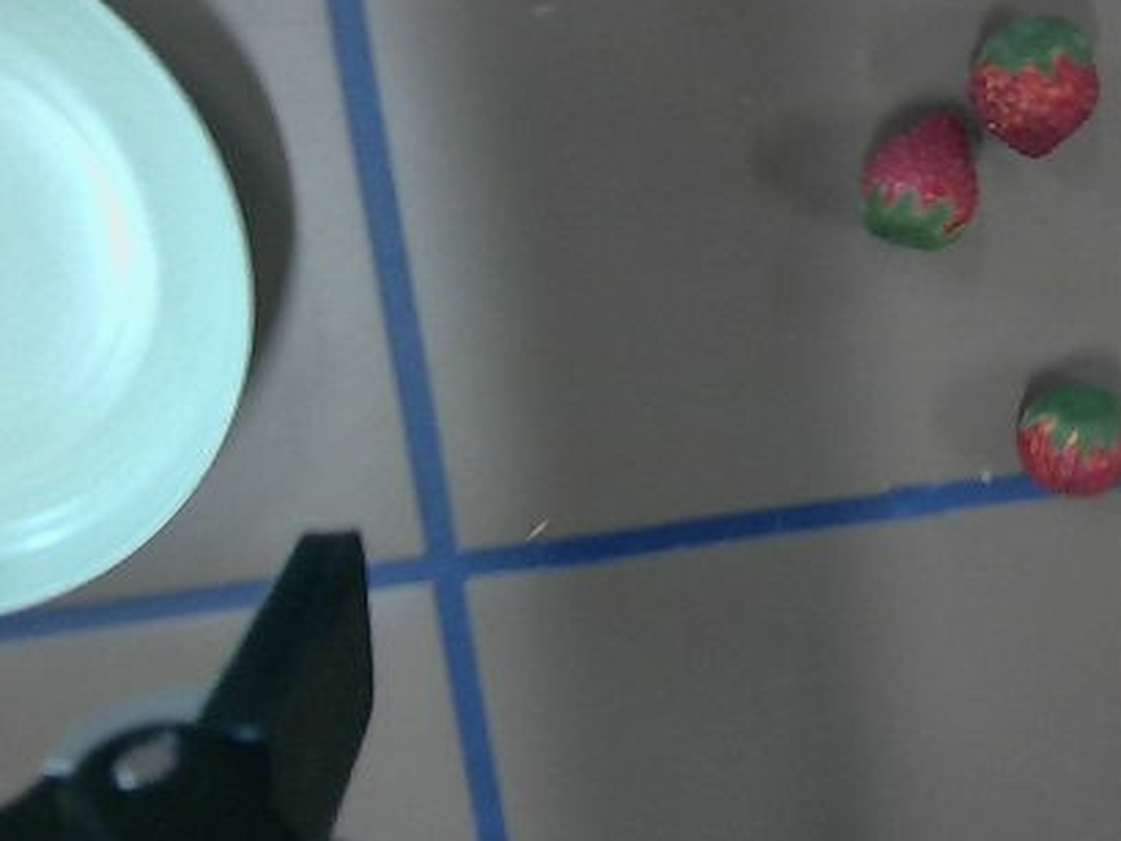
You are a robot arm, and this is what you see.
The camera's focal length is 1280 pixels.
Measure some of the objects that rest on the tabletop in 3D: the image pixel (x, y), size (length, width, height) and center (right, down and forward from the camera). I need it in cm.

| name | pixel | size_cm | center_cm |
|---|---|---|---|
| red strawberry | [1034, 83] | [3.2, 2.8, 2.9] | [11.9, -8.8, 31.3] |
| red strawberry | [919, 190] | [3.2, 2.8, 3.0] | [9.3, -6.4, 32.6] |

